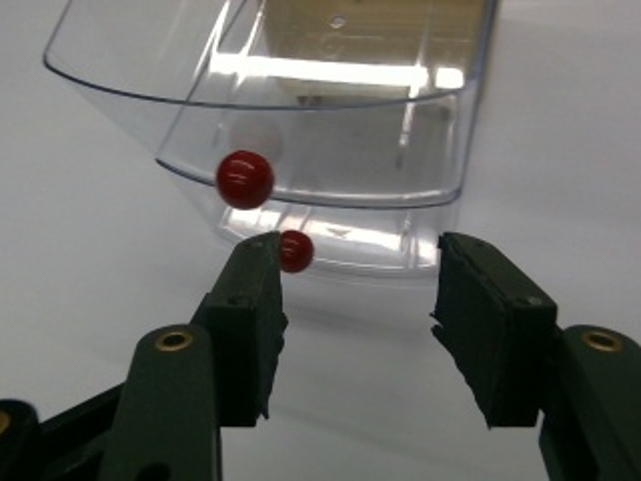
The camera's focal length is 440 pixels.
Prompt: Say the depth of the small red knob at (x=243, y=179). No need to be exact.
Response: Estimated at 125 millimetres.

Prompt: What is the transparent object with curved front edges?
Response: A clear plastic drawer unit

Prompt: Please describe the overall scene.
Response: A clear plastic unit with curved fronts and round red knobs rests on a plain, pale surface. Two dark gripper fingers extend into view from the lower part of the image, with one of them partly covering a knob. Bright reflections are visible on the transparent plastic.

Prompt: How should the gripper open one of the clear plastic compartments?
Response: Grasp its knob gently and pull it straight outward without twisting.

